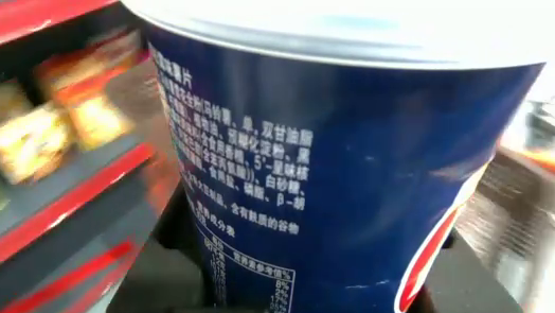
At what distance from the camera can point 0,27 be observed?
1.298 ft

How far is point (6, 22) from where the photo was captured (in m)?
0.399

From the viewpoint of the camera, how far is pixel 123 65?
2.303 ft

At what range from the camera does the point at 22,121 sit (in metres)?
0.592

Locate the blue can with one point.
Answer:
(356, 164)

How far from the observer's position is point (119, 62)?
0.689m

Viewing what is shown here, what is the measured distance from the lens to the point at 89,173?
2.399 ft
